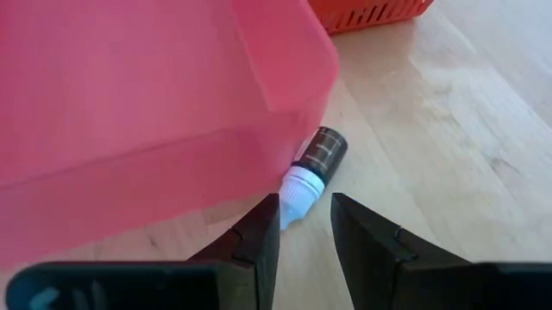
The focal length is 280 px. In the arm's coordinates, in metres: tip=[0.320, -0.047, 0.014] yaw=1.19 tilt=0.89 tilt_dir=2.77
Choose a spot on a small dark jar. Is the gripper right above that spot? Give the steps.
Small dark jar: pixel (315, 164)
Spot straight below the gripper: (303, 211)
Gap right in the image ≈ 0.006 m
Gap up in the image ≈ 0.021 m
Image right, in the arm's axes = (cos(yaw), sin(yaw)) = (cos(1.19), sin(1.19)) = (0.372, 0.928)
Image up, in the arm's axes = (-sin(yaw), cos(yaw)) = (-0.928, 0.372)
Move = gap right × image right + gap up × image up = 0.006 × (0.372, 0.928) + 0.021 × (-0.928, 0.372) = (-0.017, 0.013) m
Goal = tip + move = (0.320, -0.047) + (-0.017, 0.013) = (0.303, -0.034) m
Distance to move = √((-0.017)² + 0.013²) = 0.021 m
Lined up (within 0.02 m)? 0.021 ≥ 0.02, so no
